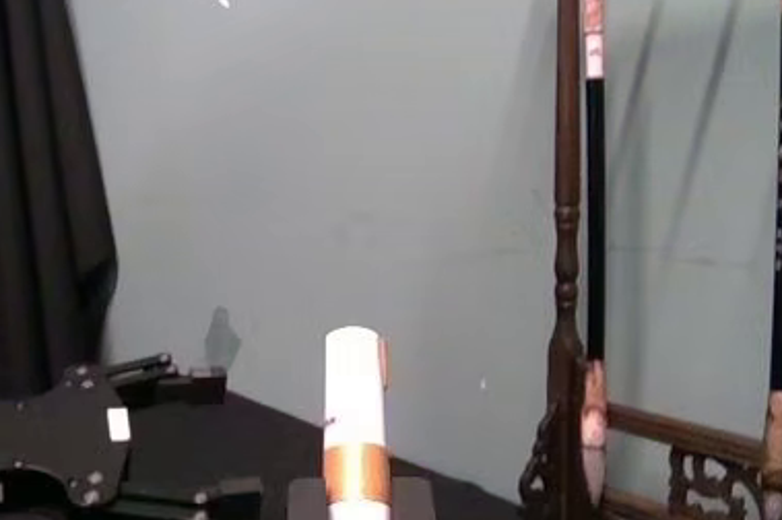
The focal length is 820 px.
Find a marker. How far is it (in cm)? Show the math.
Location: (355, 461)
Edge pixels: (329, 497), (391, 495)
Size in the image = √((391 - 329)² + (497 - 495)²) = 62 px
Physical size ≈ 1.2 cm
Depth = focal length · physical size / size in the image = 820 · 1.2 / 62 = 15.9 cm
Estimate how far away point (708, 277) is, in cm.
42.2
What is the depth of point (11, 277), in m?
0.924
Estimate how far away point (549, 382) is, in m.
0.421
